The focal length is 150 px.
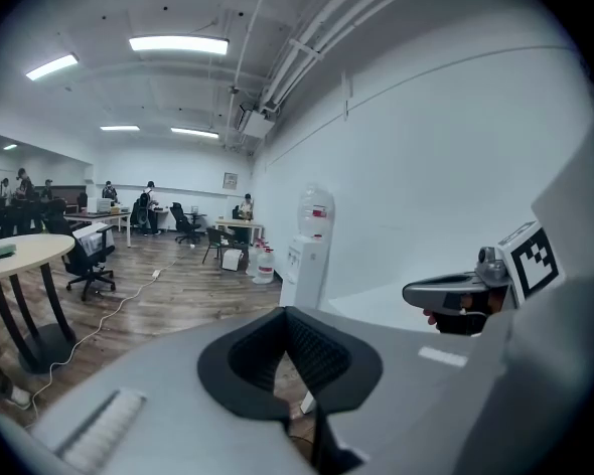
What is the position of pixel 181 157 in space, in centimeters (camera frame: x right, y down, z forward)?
(-357.5, -252.1, 368.8)

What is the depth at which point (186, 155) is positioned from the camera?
148.01 inches

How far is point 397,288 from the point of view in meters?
0.710

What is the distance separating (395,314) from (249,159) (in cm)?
575.2

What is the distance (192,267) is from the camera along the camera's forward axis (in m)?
2.202

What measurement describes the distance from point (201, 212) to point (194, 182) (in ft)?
3.323

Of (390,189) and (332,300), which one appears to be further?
(390,189)

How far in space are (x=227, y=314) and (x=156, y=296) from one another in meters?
0.861

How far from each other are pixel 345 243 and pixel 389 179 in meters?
0.596

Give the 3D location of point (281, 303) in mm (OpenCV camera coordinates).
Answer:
(-165, 731, 1610)

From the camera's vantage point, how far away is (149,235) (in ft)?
10.564

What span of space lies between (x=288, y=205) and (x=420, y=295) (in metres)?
2.229

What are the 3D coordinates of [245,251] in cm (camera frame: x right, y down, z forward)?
(-124.7, 33.4, 355.2)

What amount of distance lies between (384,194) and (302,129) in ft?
5.868

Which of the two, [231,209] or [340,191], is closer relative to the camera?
[340,191]

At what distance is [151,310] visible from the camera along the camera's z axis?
3.376 ft

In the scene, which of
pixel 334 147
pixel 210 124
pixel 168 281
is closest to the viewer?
pixel 334 147

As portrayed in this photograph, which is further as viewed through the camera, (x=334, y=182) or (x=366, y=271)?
(x=334, y=182)

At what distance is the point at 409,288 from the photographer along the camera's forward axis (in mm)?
161

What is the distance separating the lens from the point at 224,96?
7.569 feet

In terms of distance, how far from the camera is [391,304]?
0.544m

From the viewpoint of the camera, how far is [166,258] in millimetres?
2235

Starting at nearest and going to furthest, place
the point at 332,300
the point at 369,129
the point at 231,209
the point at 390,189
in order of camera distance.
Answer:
the point at 332,300
the point at 390,189
the point at 369,129
the point at 231,209
